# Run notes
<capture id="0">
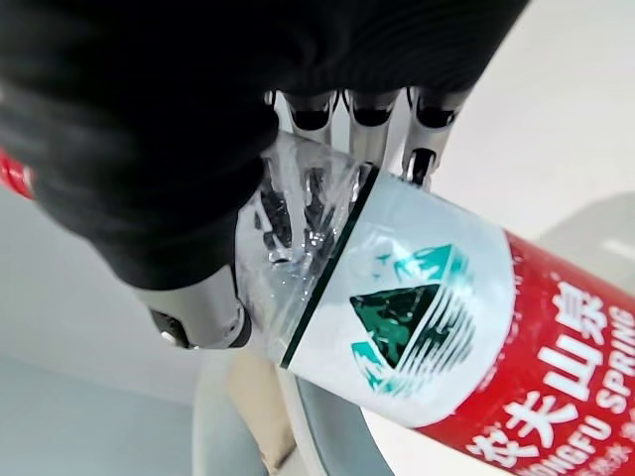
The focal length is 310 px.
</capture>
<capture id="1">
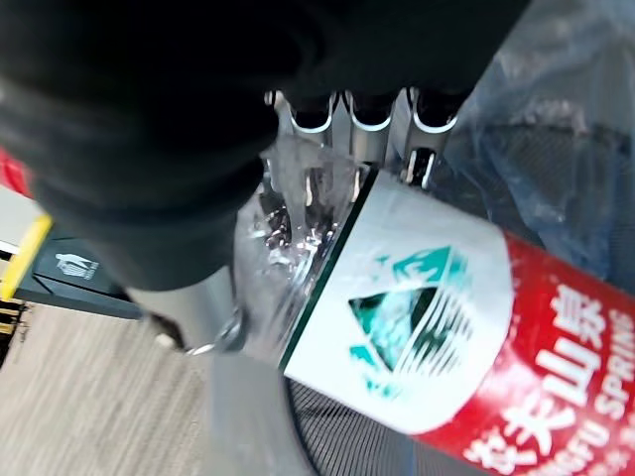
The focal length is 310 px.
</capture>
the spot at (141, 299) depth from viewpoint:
73 mm
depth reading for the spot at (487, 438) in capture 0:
88 mm
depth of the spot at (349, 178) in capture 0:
89 mm
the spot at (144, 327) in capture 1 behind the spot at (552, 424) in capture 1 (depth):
816 mm
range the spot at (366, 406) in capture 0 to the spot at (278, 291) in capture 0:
46 mm
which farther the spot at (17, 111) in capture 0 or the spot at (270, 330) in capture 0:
The spot at (270, 330) in capture 0
